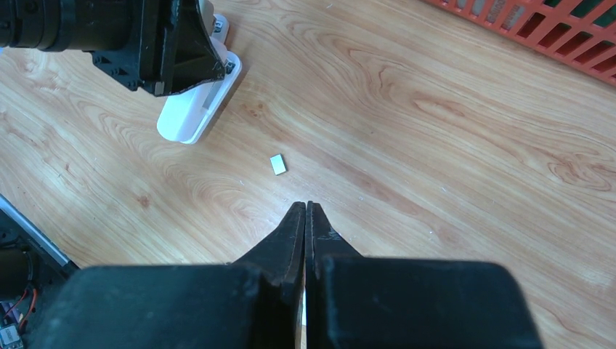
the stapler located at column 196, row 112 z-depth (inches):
11.7
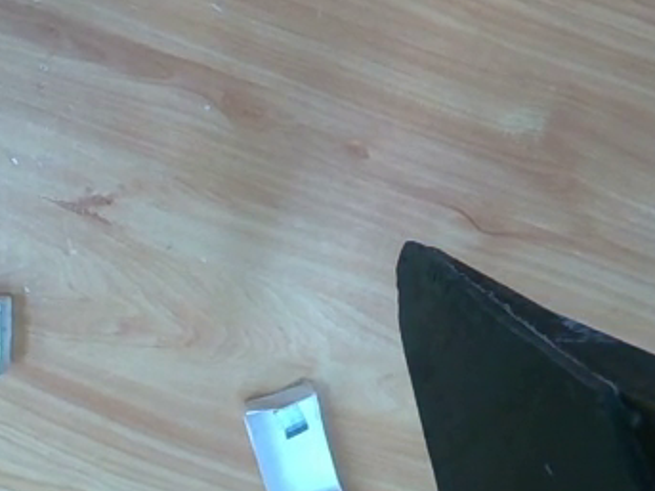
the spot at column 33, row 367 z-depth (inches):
13.2
